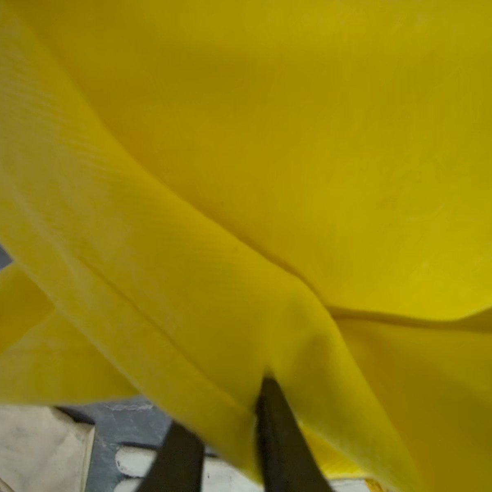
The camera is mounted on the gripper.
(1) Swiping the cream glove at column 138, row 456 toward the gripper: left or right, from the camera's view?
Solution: right
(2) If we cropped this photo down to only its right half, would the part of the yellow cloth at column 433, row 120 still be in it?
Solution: yes
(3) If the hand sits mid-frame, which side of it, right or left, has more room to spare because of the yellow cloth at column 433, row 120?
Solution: left
